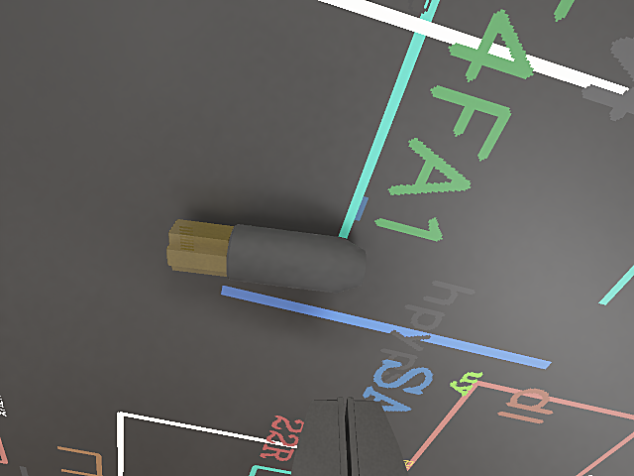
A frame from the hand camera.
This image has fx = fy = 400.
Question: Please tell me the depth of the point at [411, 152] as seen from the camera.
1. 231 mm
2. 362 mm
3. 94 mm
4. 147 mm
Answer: 3

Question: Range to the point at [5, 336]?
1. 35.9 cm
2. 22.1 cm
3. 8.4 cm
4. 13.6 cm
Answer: 4

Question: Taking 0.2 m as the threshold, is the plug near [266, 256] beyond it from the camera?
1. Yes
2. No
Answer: 2

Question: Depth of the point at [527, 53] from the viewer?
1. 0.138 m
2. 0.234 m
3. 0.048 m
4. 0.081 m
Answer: 4

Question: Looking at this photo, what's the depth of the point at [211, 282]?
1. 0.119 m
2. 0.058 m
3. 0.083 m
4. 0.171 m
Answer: 1

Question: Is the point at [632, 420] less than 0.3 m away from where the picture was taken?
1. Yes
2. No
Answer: 1

